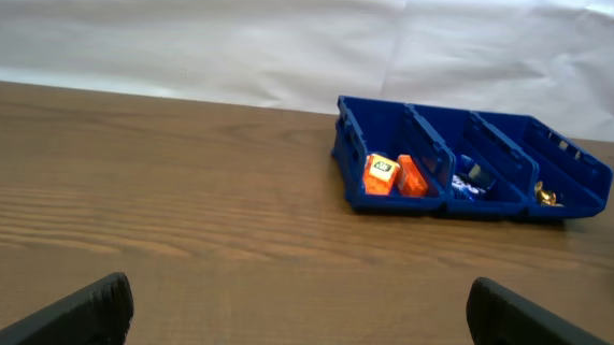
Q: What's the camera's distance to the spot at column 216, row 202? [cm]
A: Approximately 37.6 centimeters
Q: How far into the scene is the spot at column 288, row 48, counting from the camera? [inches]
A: Approximately 21.7 inches
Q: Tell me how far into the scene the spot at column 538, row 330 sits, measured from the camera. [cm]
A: Approximately 7.0 centimeters
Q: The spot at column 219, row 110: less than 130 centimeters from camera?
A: Yes
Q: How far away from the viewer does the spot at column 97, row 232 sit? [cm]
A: Approximately 31.3 centimeters
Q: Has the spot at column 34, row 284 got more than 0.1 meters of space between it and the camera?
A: Yes
